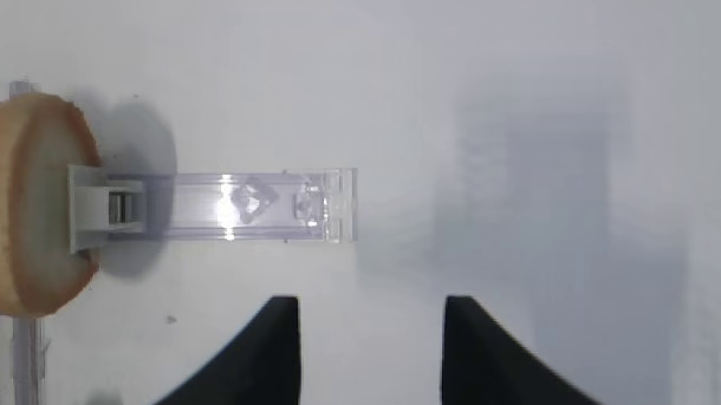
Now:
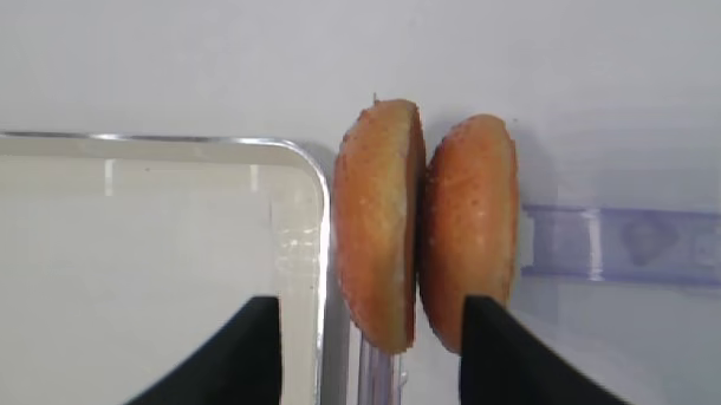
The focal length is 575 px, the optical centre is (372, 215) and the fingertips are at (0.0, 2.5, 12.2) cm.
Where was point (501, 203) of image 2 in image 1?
out of view
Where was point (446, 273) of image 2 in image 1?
out of view
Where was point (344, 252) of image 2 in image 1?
out of view
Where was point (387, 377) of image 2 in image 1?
[30, 344]
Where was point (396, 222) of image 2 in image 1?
out of view
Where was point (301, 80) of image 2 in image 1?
out of view
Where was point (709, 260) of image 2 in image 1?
[308, 216]
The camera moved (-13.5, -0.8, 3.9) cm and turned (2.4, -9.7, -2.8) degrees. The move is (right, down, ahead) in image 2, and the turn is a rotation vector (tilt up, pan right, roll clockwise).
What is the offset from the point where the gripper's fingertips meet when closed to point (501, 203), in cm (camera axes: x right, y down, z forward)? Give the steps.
Same point in image 1: out of view, so can't triangulate
Depth ≈ 18.3 cm
Right of the camera = (x - centre x) * depth / focal length = (501 - 372) * 18.3 / 575 = 4.1 cm
Down from the camera = (y - centre y) * depth / focal length = (203 - 215) * 18.3 / 575 = -0.4 cm
Offset = (right, down, depth) - fingertips = (4.1, -0.4, 18.3) - (0.0, 2.5, 12.2) = (4.1, -2.9, 6.1) cm
Is that point where the fingertips would close? no
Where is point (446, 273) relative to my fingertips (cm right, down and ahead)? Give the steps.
Same point in image 1: out of view, so can't triangulate
Depth ≈ 19.2 cm
Right of the camera = (x - centre x) * depth / focal length = (446 - 372) * 19.2 / 575 = 2.5 cm
Down from the camera = (y - centre y) * depth / focal length = (273 - 215) * 19.2 / 575 = 1.9 cm
Offset = (right, down, depth) - fingertips = (2.5, 1.9, 19.2) - (0.0, 2.5, 12.2) = (2.5, -0.6, 7.0) cm
Is that point where the fingertips would close? no
